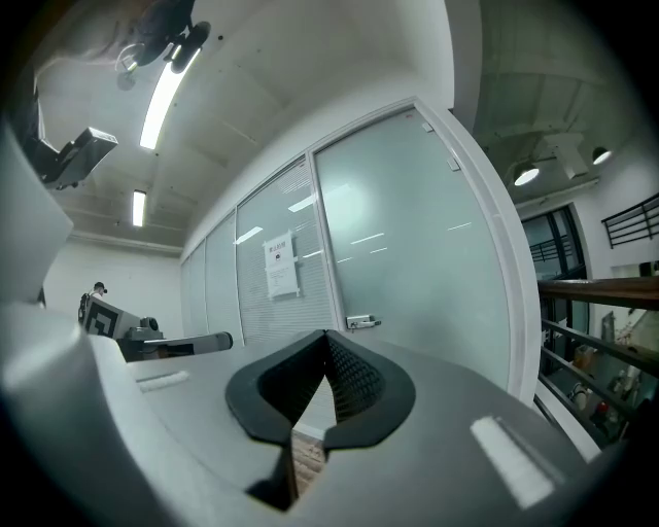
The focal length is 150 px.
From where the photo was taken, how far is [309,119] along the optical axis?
118.8 cm

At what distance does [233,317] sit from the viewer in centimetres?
147.4

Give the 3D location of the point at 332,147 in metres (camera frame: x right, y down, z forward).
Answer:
(0.008, -0.871, 1.063)

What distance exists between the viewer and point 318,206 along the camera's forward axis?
3.366 ft

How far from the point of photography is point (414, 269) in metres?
0.727

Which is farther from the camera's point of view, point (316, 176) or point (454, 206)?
point (316, 176)

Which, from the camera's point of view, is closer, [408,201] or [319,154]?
[408,201]

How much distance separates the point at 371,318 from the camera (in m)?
0.816

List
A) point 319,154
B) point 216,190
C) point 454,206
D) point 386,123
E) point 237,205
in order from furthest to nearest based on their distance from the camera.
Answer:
point 216,190 > point 237,205 > point 319,154 > point 386,123 > point 454,206

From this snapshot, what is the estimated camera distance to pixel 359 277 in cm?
87.3

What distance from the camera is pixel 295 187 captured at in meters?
1.175

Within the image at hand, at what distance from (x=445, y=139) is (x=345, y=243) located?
873 mm

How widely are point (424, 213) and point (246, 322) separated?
1687 millimetres

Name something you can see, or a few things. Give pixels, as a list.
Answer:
- strip light (167, 94)

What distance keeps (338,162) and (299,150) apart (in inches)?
17.58

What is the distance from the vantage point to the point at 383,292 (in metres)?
0.797

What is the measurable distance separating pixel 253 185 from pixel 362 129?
122.4 cm

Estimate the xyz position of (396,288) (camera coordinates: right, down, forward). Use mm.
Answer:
(344, 158, 764)
